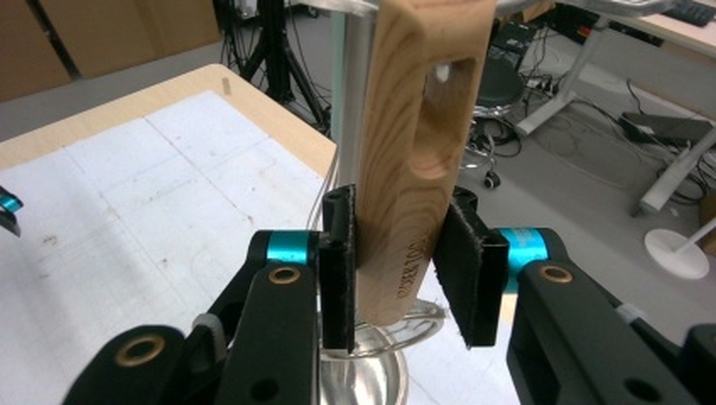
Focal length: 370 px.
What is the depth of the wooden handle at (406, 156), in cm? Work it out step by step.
Real size ≈ 2.2 cm
Edges: (362, 148), (459, 167)
Size in the image = √((459 − 362)² + (167 − 148)²) = 99 px
Distance from the camera = focal length × real size ÷ size in the image = 370 × 2.2 ÷ 99 = 8.2 cm
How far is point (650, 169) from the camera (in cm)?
162.2
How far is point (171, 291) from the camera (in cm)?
43.9
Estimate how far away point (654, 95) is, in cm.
203.3
